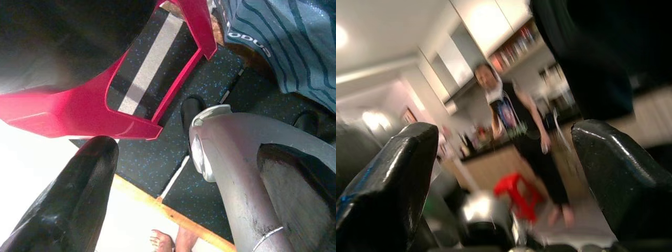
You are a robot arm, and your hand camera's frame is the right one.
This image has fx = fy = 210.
Estimate depth: point column 411, row 237. [cm] Digits only. 7.1
Give me the range from the camera to point column 419, row 208. [cm] Digits only. 7.7
Estimate the distance between the camera and point column 641, row 173. [cm] Digits only. 6.1
the depth at point column 423, row 138 in cm? Digits only. 7.9
